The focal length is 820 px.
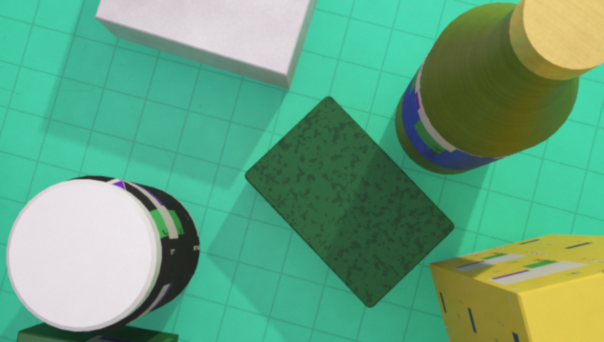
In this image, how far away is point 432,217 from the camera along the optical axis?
0.426 metres

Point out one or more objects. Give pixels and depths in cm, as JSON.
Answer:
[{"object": "bottle", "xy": [498, 82], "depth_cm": 27.6}, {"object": "jar", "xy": [100, 253], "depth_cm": 34.5}, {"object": "sponge", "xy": [349, 201], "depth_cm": 42.7}]

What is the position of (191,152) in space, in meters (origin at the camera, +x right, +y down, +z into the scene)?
(-0.063, -0.010, 0.463)

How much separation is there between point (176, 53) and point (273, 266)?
131 mm

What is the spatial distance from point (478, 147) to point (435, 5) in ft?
0.551

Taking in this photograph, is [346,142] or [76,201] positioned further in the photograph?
[346,142]

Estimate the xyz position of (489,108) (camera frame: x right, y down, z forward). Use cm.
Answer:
(6.8, -2.2, 29.4)

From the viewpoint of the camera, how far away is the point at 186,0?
42.2 centimetres

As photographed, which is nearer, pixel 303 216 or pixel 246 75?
pixel 303 216

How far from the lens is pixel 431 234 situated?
0.425 m

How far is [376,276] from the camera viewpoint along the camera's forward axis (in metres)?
0.424

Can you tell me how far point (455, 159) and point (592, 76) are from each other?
134 millimetres

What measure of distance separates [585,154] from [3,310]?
33.7cm

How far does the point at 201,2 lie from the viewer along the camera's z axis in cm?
42.2

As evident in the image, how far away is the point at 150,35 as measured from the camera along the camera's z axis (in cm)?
42.7

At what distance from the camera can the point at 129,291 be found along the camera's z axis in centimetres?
34.4

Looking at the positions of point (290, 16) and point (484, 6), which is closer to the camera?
point (484, 6)

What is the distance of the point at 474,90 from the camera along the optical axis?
11.56 inches
